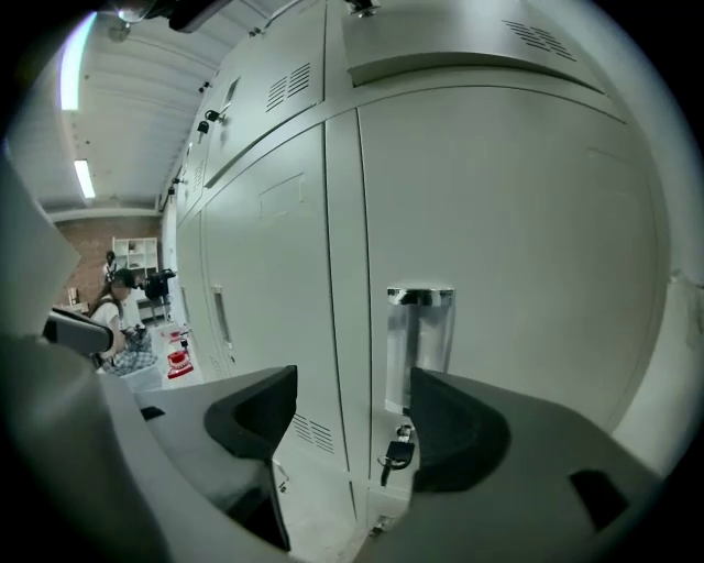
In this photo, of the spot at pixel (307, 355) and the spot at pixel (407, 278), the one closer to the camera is the spot at pixel (407, 278).
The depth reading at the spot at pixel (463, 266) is 9.0 cm.
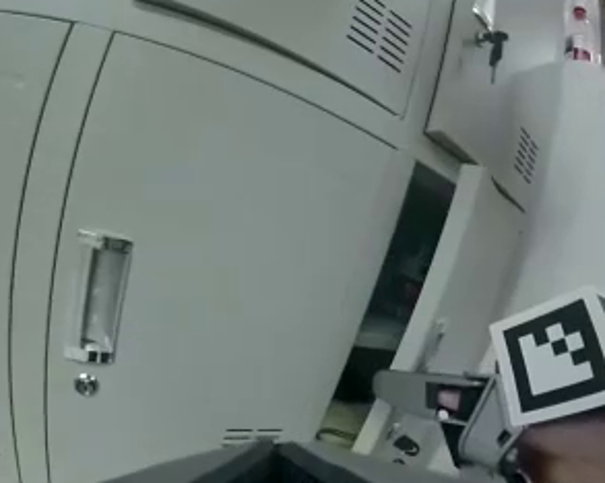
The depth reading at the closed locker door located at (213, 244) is 24.5 cm.
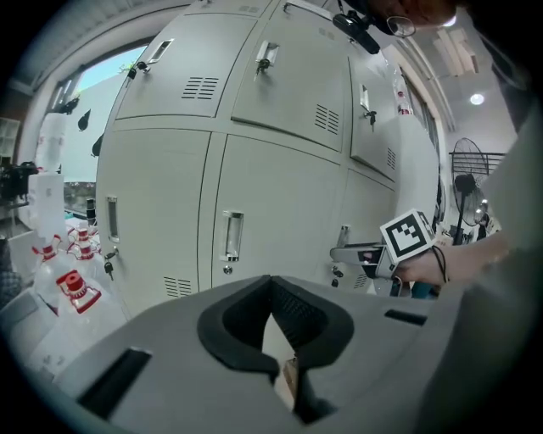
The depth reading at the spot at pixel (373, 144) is 29.3 cm.
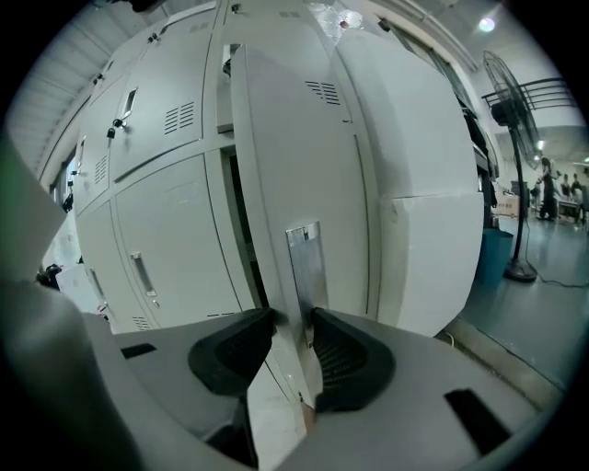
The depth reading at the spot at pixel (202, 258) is 23.7 cm.
